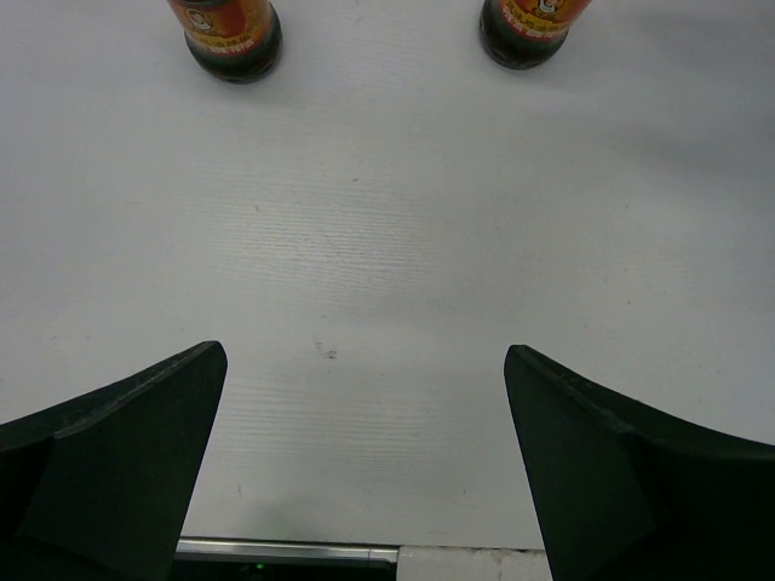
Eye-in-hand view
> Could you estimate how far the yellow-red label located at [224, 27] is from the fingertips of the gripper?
About 22.9 cm.
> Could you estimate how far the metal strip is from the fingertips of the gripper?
About 28.2 cm.
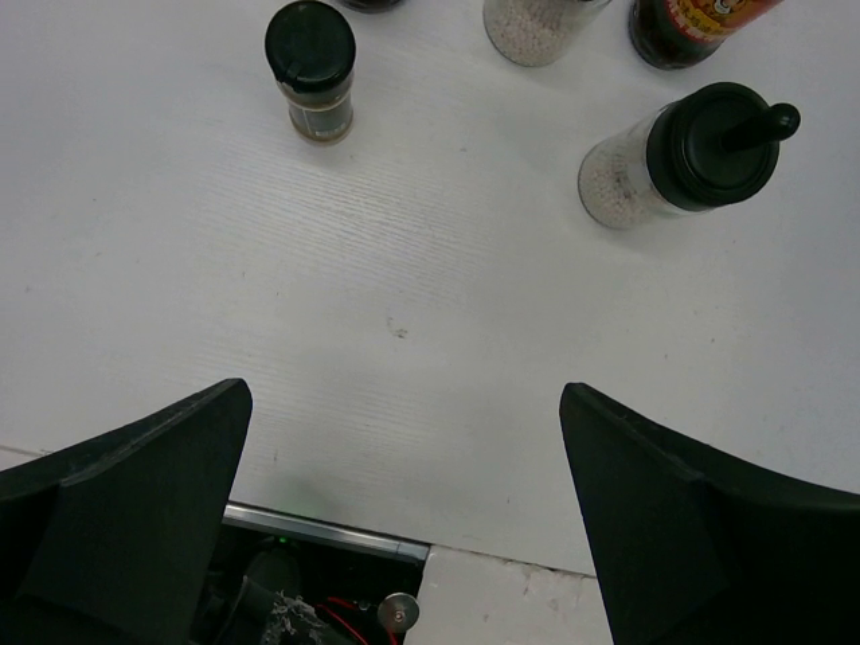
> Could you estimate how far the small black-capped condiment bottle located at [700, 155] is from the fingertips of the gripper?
About 20.5 cm.
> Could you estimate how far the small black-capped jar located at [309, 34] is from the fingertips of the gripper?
About 17.4 cm.
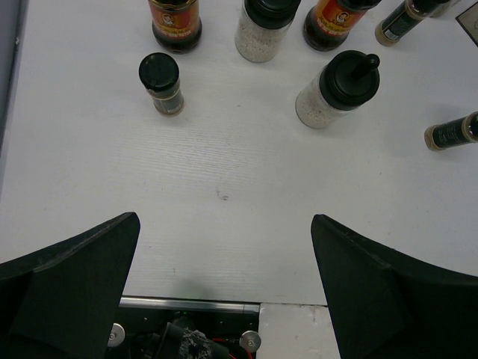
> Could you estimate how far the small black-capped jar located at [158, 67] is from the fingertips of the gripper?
About 20.9 cm.
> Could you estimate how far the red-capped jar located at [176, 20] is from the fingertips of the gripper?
About 27.1 cm.
